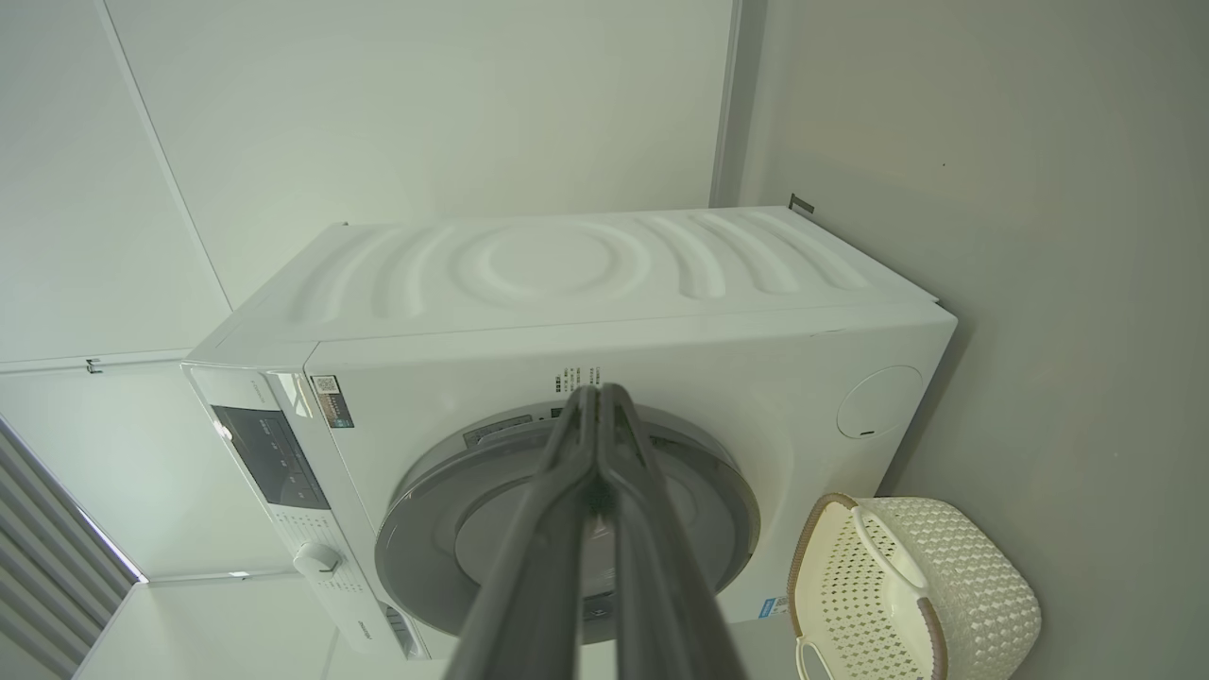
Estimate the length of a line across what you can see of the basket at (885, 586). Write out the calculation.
True size ~ 29.9 cm
Edge pixels: (789, 586), (1029, 586)
Apparent size = 1029 - 789 = 240 px
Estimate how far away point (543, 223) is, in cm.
74.5
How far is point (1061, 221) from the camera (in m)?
0.413
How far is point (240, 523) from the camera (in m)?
1.306
